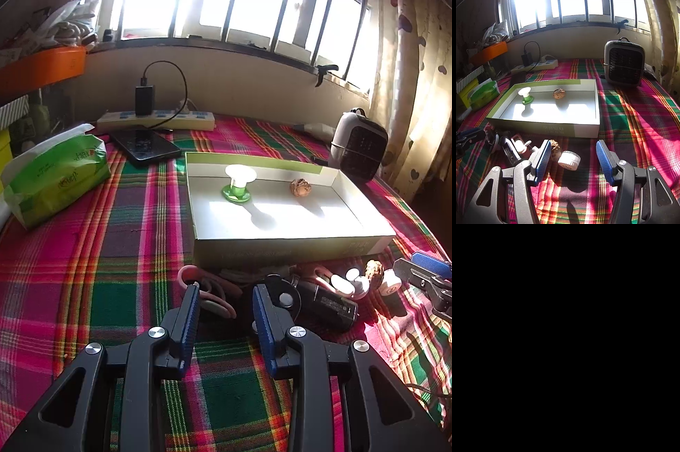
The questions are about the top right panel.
Q1. What is the Euclidean distance between point [615, 105] and the white tray at [546, 126]?
A1. Approximately 0.162 m.

Q2. I want to know how far the white tray at [546, 126] is from the camera.
A2. 0.168 m, roughly.

Q3. What distance separates point [621, 52] from the camera?
A3. Its depth is about 0.222 m.

Q4. the camera and point [562, 155] more than 0.098 m apart?
A4. Yep.

Q5. Which of these two is further from the camera: point [615, 105], point [630, 115]?
A5. Looks like point [615, 105].

Q6. which one is more distant point [504, 56] or point [606, 96]
A6. Probably point [504, 56].

Q7. Point [652, 104] is how far from the camera?
A7. Close to 0.214 m.

